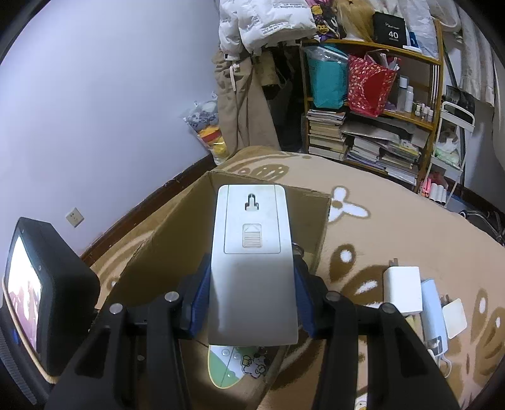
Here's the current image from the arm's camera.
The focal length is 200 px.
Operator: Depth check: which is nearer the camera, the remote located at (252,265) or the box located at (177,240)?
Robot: The remote is nearer the lens.
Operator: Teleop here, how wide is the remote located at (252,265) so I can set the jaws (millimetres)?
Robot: Roughly 48 millimetres.
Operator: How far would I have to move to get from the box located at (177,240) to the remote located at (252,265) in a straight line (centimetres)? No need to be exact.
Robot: I get 12 centimetres.
